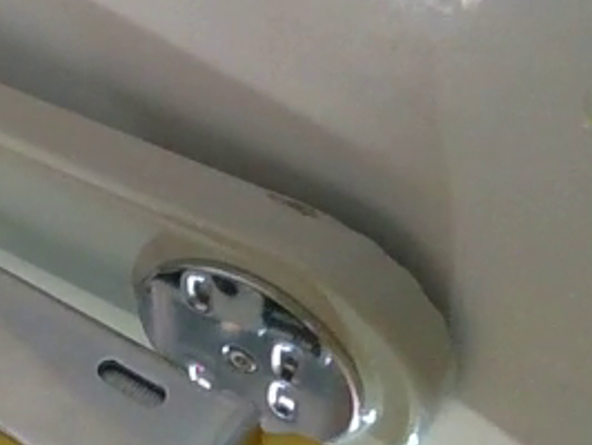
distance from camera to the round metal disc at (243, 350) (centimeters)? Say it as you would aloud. Eleven centimetres.
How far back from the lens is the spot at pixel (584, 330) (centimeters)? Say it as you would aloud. Nine centimetres.
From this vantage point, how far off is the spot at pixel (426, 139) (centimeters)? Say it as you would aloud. Nine centimetres.
